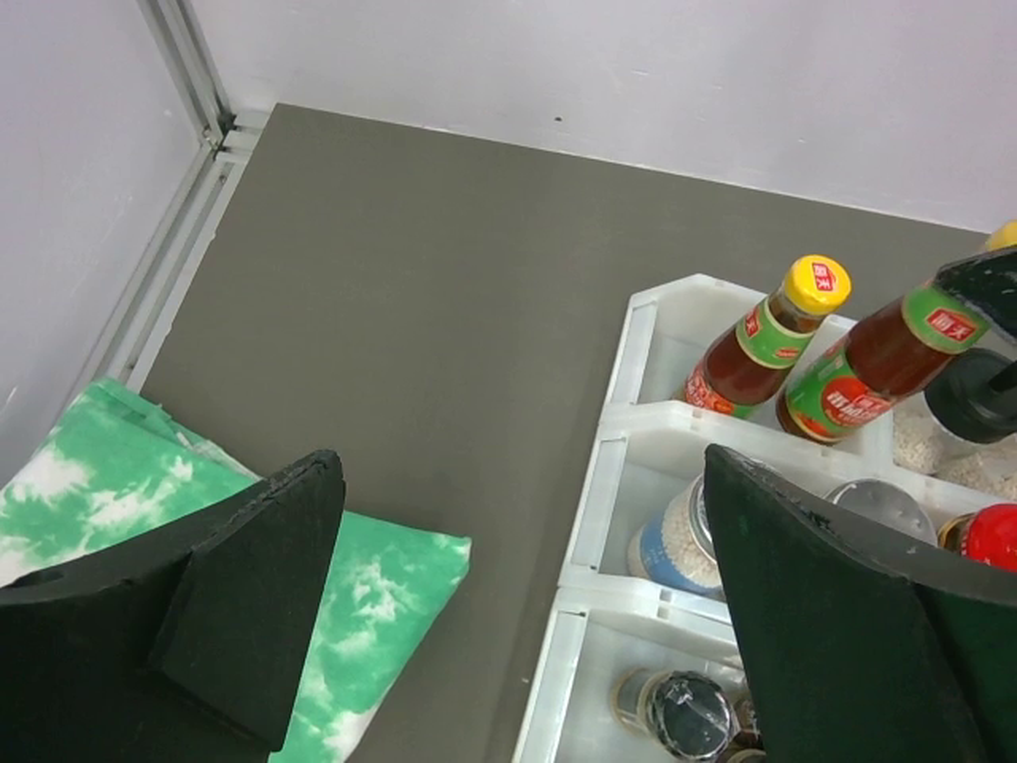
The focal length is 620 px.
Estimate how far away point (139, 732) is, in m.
0.074
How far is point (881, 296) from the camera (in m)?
0.576
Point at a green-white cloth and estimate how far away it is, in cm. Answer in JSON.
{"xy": [118, 469], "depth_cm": 38.8}
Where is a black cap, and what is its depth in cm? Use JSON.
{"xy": [973, 398], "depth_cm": 40.0}
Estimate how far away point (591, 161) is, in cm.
61.5
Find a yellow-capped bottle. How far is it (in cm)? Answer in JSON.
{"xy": [742, 369], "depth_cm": 39.0}
